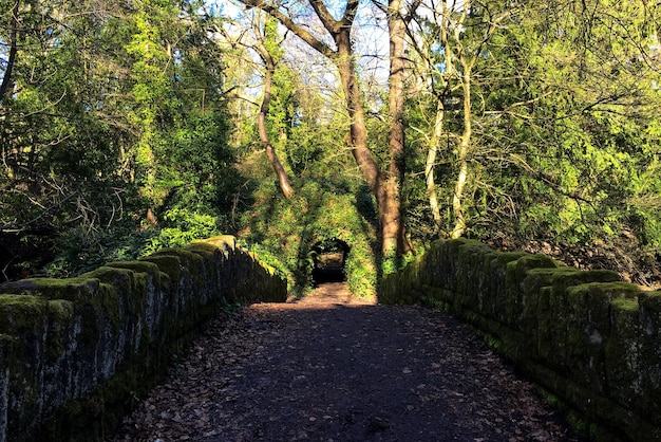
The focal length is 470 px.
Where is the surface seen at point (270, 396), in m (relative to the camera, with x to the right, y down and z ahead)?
(-0.58, 1.71, 4.58)

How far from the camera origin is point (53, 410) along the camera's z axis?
2.87m

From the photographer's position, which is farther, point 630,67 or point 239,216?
point 239,216

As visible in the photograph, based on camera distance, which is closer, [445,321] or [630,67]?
[445,321]

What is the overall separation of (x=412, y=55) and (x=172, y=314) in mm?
11428

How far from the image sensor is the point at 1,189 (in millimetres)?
9391

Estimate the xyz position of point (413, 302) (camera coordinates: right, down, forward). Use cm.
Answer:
(204, 201, 1150)

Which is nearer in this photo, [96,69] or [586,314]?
[586,314]

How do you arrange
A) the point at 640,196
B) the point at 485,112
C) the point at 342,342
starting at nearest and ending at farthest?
1. the point at 342,342
2. the point at 485,112
3. the point at 640,196

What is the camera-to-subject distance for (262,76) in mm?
22109

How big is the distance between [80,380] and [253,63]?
1937cm

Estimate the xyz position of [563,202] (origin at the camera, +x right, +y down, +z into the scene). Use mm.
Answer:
(6960, -552, 13984)

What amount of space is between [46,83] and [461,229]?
36.5 ft

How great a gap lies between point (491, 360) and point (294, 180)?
1825 centimetres

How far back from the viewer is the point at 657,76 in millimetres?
12500

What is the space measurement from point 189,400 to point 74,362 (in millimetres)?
1611

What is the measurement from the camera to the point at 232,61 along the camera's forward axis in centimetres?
2273

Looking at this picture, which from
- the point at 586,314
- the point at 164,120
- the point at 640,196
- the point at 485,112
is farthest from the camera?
the point at 164,120

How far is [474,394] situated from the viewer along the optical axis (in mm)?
4551

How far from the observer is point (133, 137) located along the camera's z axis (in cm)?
1480

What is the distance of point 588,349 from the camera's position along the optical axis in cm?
352

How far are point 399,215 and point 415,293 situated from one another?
596 cm

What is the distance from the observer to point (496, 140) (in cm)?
1205
